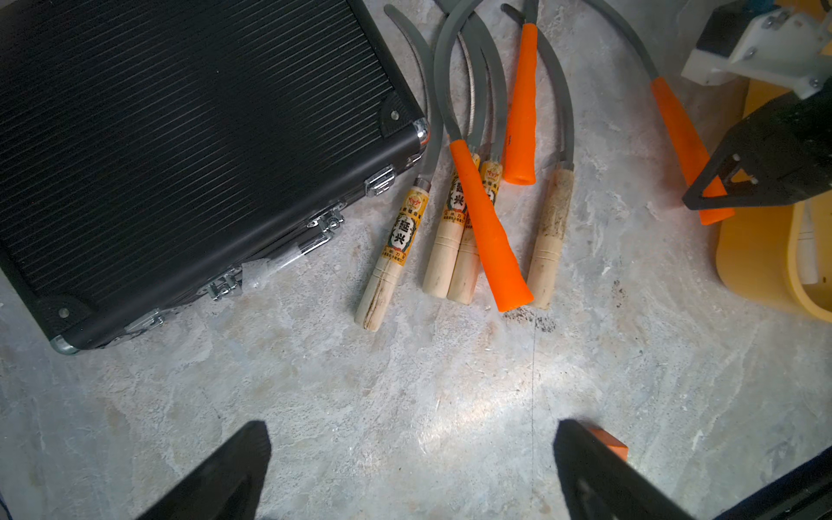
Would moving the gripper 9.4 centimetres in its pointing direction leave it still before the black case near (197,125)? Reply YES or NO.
YES

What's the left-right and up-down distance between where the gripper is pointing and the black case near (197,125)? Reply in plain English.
That's 14.7 centimetres left and 7.8 centimetres up.

